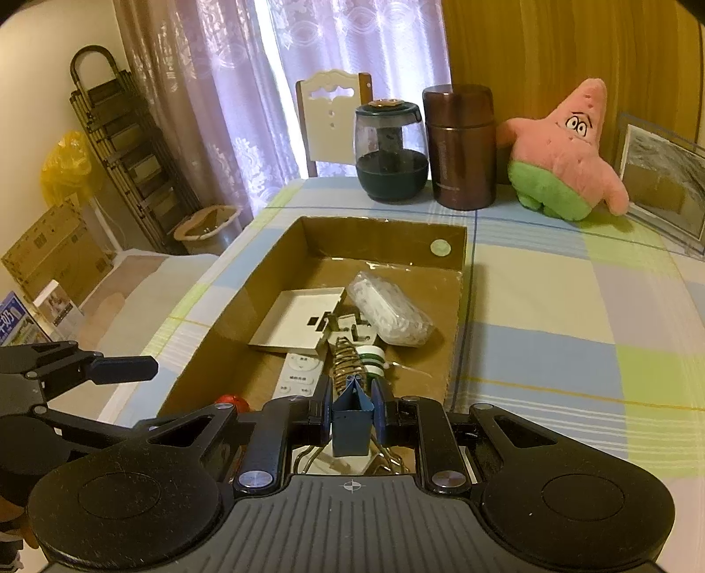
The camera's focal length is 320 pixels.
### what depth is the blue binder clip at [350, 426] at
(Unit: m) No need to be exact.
0.11m

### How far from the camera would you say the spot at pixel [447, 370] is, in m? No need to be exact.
0.29m

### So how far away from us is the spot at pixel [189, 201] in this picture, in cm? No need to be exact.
195cm

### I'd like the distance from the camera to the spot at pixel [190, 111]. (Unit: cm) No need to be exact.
145cm

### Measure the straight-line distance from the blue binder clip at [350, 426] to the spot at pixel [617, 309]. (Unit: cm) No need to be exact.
36cm

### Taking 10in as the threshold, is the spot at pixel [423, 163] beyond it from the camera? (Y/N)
Y

